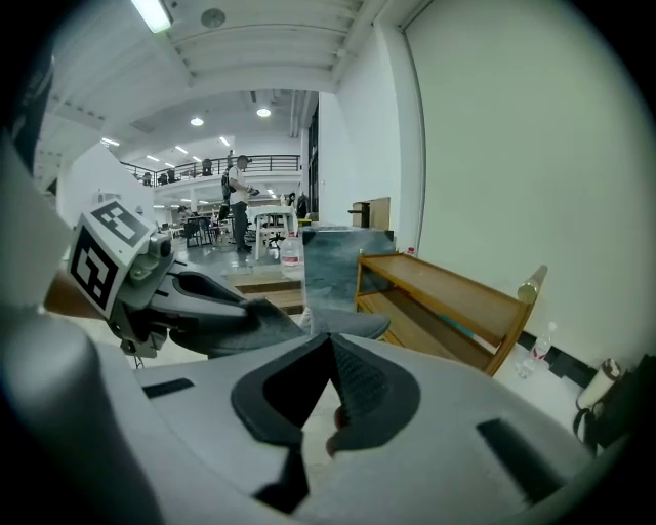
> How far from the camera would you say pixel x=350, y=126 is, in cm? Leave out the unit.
133.9
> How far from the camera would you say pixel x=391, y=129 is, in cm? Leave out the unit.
77.5
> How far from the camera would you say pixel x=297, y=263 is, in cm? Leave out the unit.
169.9
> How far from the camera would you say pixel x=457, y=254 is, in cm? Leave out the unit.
65.1
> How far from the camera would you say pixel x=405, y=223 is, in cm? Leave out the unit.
85.0
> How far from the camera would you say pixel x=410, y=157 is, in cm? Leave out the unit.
75.8
